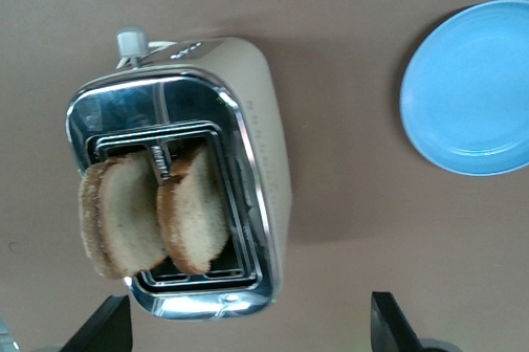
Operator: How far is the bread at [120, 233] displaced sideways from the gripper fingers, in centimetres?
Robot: left: 11.4 centimetres
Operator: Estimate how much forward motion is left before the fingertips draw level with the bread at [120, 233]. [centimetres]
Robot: about 15.4 centimetres
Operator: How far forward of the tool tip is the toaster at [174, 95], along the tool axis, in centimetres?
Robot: about 15.0 centimetres
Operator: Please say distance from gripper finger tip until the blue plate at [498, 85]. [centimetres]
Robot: about 40.8 centimetres
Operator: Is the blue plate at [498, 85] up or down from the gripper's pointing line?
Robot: up
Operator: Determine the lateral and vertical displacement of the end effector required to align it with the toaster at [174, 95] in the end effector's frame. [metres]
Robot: left: 0.069 metres and up: 0.089 metres
